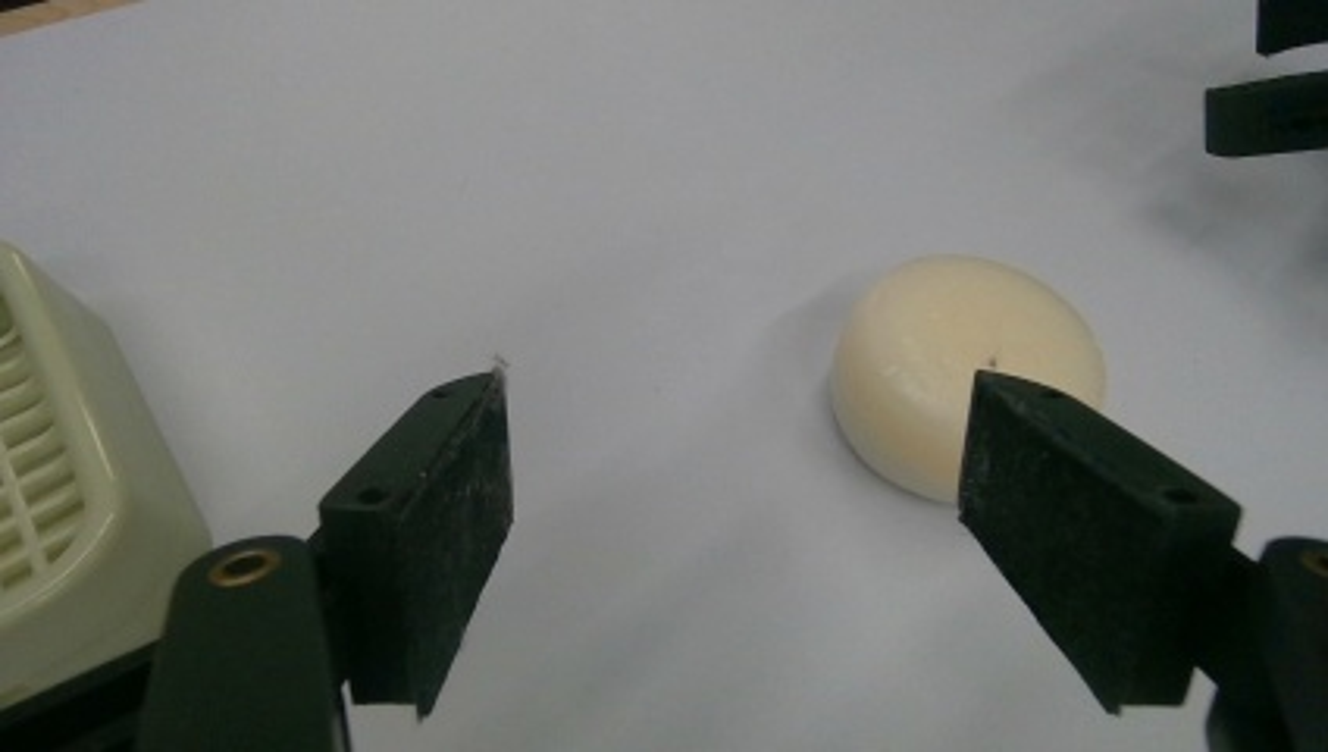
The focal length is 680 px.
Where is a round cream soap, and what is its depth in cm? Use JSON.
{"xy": [956, 318], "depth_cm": 17.4}
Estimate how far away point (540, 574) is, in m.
0.168
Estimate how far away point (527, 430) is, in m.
0.192
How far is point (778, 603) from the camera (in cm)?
16.7
